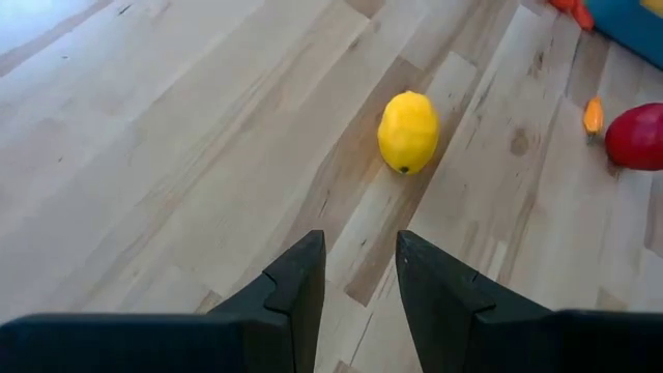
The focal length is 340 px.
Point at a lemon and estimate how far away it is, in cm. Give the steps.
Pixel: (408, 130)
Opposite edges: (396, 169), (421, 94)
Size in the image = √((421 − 396)² + (169 − 94)²) = 79 px
Actual size ≈ 6.3 cm
Depth = focal length × actual size ÷ size in the image = 340 × 6.3 ÷ 79 = 27.1 cm
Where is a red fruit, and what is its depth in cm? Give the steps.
Pixel: (634, 135)
Opposite edges: (633, 108), (633, 168)
Size in the image = 168 − 108 = 60 px
Actual size ≈ 6.0 cm
Depth = focal length × actual size ÷ size in the image = 340 × 6.0 ÷ 60 = 34.0 cm
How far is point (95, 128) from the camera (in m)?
0.241
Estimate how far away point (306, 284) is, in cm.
7.0
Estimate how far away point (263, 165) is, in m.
0.263
